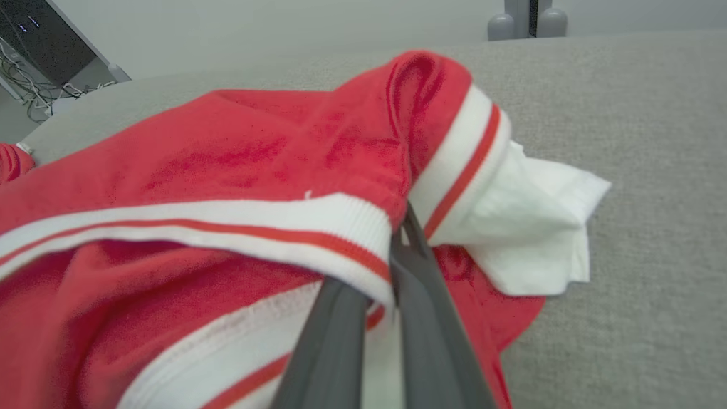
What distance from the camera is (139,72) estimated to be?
905mm

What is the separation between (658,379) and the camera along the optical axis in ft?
0.344

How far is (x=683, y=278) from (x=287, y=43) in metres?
0.696

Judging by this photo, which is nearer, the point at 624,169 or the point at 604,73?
the point at 624,169

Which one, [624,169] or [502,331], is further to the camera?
[624,169]

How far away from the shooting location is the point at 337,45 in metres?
0.625

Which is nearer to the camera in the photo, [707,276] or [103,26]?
[707,276]

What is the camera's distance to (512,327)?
0.128m

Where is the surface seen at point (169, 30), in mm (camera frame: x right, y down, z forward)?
(-420, -375, 748)

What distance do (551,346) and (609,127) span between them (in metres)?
0.120

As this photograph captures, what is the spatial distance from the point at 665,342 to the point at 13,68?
94.91 inches

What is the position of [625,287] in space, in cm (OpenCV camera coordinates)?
(9.8, 3.1, 12.3)

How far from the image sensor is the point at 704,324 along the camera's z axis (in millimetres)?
108

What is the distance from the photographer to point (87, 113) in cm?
43.8

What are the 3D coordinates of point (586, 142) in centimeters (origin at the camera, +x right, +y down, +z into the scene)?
(11.5, -3.2, 16.8)

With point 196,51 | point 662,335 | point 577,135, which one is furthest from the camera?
point 196,51

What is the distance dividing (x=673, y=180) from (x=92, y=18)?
43.15 inches

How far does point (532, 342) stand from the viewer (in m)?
0.123

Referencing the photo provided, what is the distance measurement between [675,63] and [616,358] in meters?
0.187

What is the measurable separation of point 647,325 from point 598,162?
0.079 metres

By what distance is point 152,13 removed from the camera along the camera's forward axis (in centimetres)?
72.4

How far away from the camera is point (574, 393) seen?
0.111 metres

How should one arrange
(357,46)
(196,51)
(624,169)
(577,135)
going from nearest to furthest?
(624,169)
(577,135)
(357,46)
(196,51)
